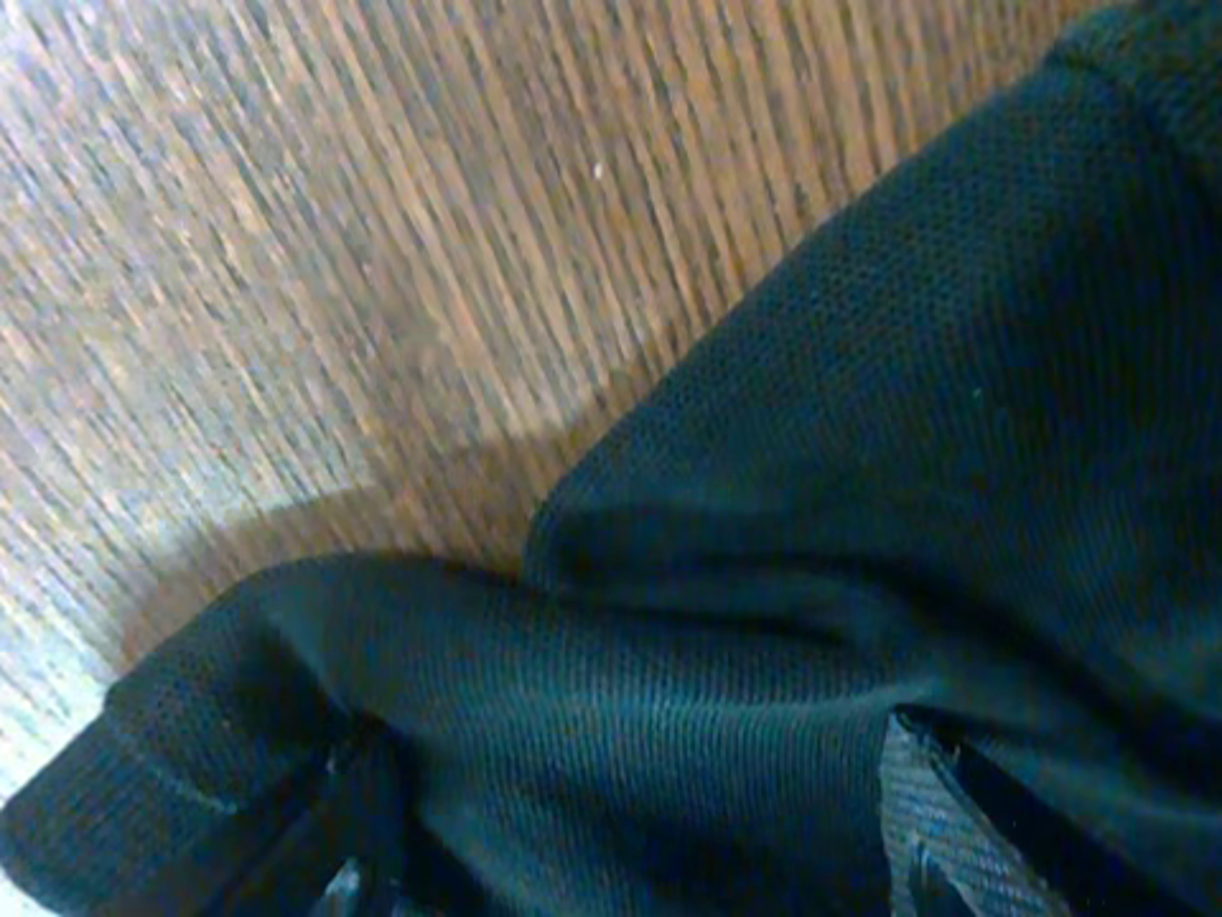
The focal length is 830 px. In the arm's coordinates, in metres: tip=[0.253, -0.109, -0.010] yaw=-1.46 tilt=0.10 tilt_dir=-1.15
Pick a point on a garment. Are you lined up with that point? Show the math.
Garment: at (1022, 500)
Spot straight below the gripper: (640, 752)
Gap right in the picture ≈ 0.038 m
Gap up in the picture ≈ 0.033 m
Picture right, in the arm's axes = (cos(yaw), sin(yaw)) = (cos(-1.46), sin(-1.46)) = (0.111, -0.994)
Picture up, in the arm's axes = (-sin(yaw), cos(yaw)) = (0.994, 0.111)
Move = gap right · picture right + gap up · picture up = 0.038 · (0.111, -0.994) + 0.033 · (0.994, 0.111) = (0.037, -0.034) m
New position = tip + move = (0.253, -0.109) + (0.037, -0.034) = (0.290, -0.143) m
Length of the move = √(0.037² + (-0.034)²) = 0.050 m
Lined up (within 0.02 m)? 0.050 ≥ 0.02, so no
